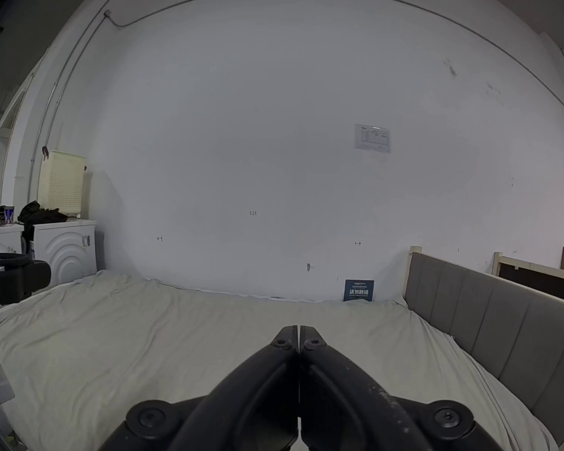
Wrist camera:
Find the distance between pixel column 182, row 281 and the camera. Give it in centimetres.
127.0

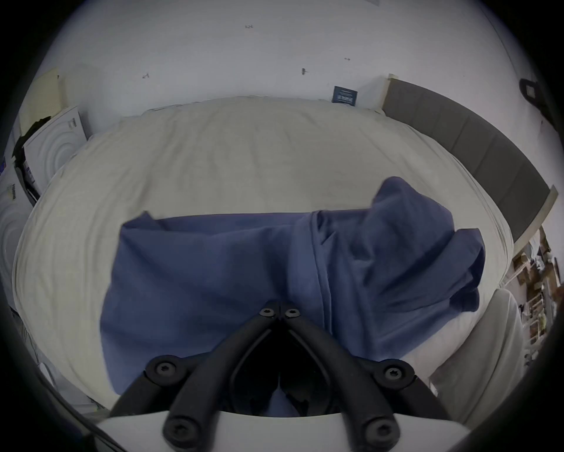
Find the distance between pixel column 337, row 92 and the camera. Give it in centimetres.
83.6

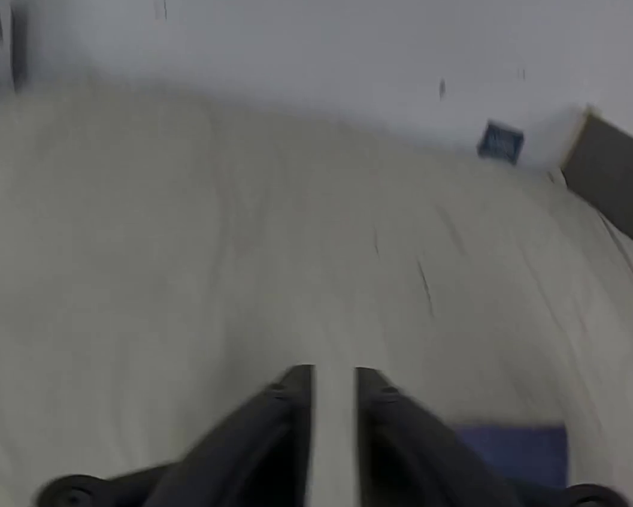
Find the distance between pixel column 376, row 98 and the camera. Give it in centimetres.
103.6

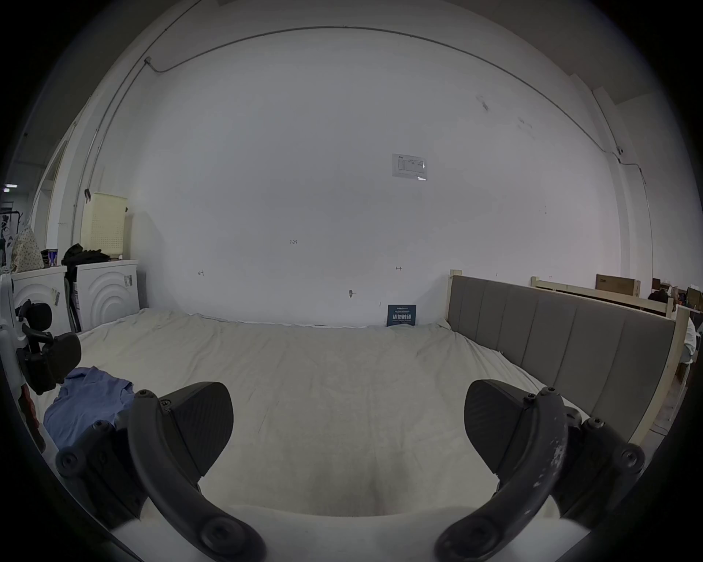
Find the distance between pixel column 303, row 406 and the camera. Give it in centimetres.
44.8

